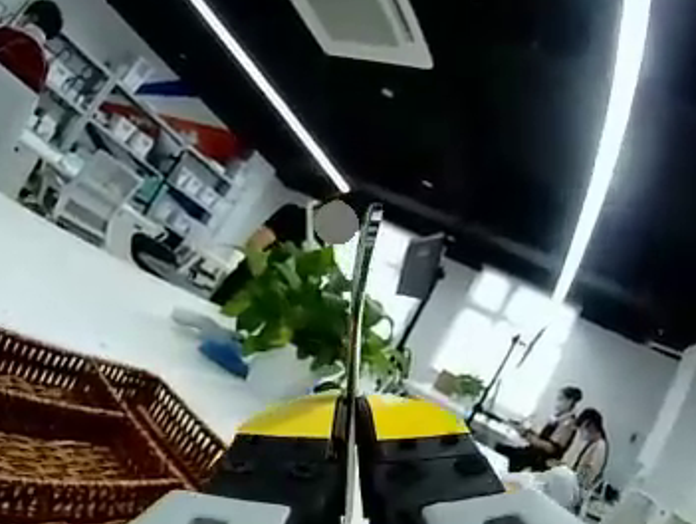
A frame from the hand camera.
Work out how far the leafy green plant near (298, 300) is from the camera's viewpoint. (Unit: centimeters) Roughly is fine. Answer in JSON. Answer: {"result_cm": 75}
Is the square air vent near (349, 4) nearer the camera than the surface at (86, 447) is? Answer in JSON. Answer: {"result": false}
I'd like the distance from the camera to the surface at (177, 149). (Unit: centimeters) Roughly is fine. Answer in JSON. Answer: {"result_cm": 384}
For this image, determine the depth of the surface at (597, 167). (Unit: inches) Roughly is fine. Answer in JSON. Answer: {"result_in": 91}
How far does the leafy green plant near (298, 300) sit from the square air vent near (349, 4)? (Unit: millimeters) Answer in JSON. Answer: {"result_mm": 2100}
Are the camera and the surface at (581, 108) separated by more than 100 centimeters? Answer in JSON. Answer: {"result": true}
